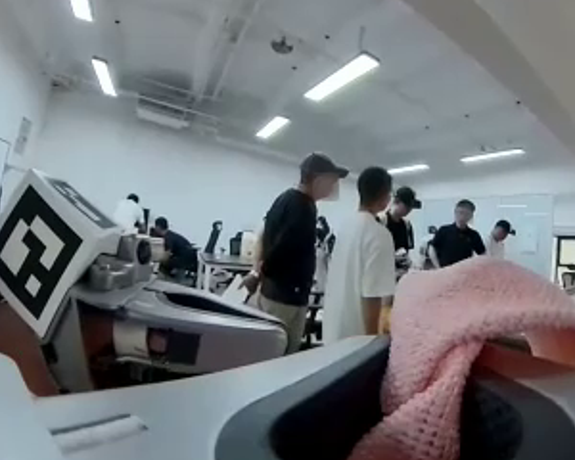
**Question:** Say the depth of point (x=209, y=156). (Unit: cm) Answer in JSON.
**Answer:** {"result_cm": 630.1}

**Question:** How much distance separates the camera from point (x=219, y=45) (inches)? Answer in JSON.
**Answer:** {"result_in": 149.1}

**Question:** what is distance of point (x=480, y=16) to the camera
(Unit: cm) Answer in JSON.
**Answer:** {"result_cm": 77.7}

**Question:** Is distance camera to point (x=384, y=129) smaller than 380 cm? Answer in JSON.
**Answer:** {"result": false}

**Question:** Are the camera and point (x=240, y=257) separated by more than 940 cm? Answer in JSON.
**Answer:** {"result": false}

